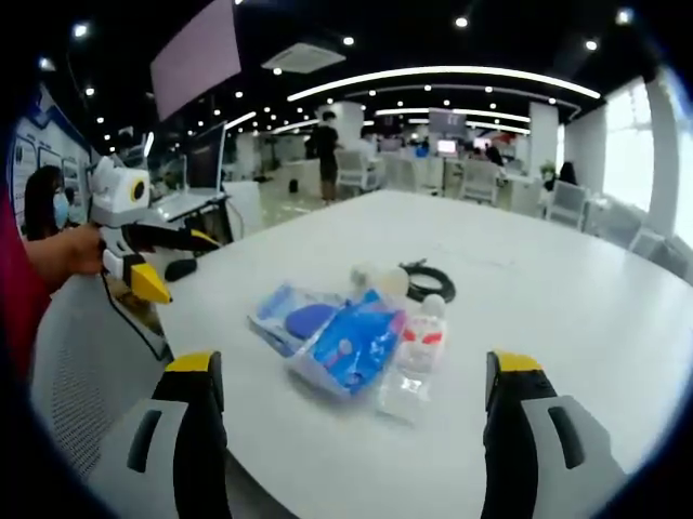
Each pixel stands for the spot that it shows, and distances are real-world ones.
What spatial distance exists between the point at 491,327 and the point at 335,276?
30.2 centimetres

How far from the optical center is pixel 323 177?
12.186ft

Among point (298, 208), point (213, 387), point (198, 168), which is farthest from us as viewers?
point (298, 208)

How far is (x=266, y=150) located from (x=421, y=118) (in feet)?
12.512

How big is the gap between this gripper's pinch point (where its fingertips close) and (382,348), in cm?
12.9

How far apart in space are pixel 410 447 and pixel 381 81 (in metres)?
5.746

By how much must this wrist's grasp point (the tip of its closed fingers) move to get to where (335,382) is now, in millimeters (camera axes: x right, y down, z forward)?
(-27, 69, 72)

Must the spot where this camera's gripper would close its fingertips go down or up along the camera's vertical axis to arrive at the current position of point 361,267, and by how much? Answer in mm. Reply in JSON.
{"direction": "up", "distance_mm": 34}

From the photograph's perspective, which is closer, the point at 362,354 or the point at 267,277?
the point at 362,354

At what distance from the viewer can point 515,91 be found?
9.708 feet

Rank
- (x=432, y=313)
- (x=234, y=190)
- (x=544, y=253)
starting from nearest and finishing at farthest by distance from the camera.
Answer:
(x=432, y=313) < (x=544, y=253) < (x=234, y=190)

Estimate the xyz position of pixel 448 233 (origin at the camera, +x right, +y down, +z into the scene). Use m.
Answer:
(0.292, -0.065, 0.645)

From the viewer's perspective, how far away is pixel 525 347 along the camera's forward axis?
0.243m

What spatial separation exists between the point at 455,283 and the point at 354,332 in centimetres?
25.0

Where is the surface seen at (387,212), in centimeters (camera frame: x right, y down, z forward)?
(13.6, -16.0, 85.5)

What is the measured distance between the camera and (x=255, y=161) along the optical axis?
4759 mm

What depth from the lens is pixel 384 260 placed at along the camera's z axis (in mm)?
509

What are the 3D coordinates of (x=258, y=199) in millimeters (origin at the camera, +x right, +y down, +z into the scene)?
(-895, -532, 2045)

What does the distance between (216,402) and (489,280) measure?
48.1 cm

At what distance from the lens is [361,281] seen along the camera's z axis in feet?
1.186

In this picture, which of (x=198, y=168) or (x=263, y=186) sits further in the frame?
(x=263, y=186)

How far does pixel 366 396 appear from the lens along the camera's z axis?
0.722ft

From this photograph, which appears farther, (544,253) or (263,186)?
(263,186)

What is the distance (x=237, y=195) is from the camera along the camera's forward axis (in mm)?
1875

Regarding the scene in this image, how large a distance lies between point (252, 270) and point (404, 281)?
331 millimetres

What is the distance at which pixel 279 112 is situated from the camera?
15.286 ft

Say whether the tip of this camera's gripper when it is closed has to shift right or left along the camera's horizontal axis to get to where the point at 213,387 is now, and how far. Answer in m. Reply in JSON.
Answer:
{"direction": "left", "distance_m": 0.066}
